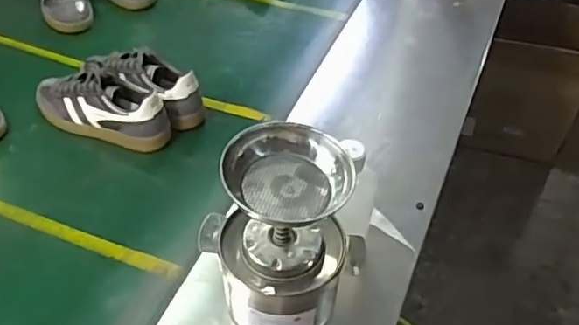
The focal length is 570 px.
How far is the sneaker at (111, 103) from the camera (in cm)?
93.1
